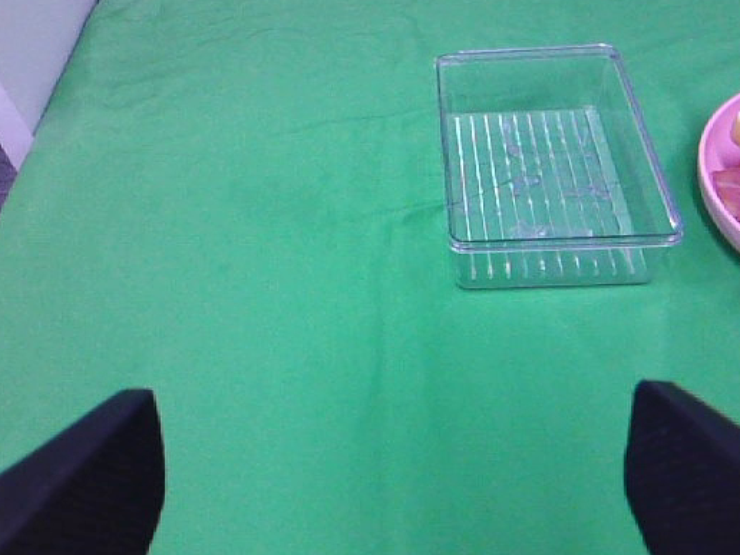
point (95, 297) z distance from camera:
18.1 inches
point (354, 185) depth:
20.0 inches
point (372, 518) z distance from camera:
14.2 inches
